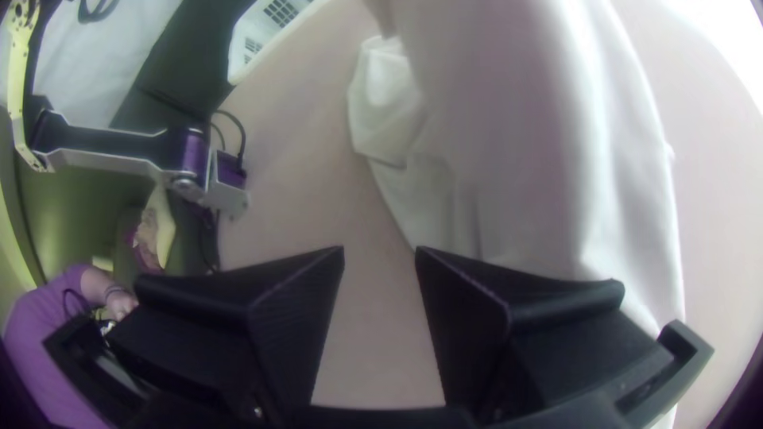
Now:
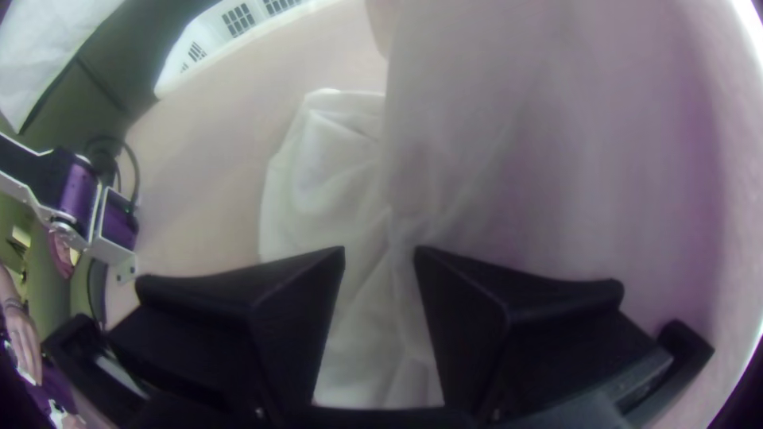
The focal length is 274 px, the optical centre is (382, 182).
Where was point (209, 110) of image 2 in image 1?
[289, 75]
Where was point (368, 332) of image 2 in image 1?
[431, 168]
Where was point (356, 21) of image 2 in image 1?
out of view
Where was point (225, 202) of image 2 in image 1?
[321, 124]
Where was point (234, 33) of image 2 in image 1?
[279, 22]
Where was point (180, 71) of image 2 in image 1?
[245, 61]
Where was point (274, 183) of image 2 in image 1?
[354, 100]
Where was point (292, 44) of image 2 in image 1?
[340, 14]
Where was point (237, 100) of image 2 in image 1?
[310, 61]
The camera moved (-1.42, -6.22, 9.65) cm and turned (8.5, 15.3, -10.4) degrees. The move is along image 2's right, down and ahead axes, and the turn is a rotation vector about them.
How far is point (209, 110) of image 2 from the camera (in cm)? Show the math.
Match in image 1: (289, 75)
Lens distortion: too large to triangulate
Depth ≈ 28.0 cm
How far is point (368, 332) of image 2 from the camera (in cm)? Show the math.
Match in image 1: (431, 168)
Lens distortion: too large to triangulate
Depth ≈ 14.3 cm
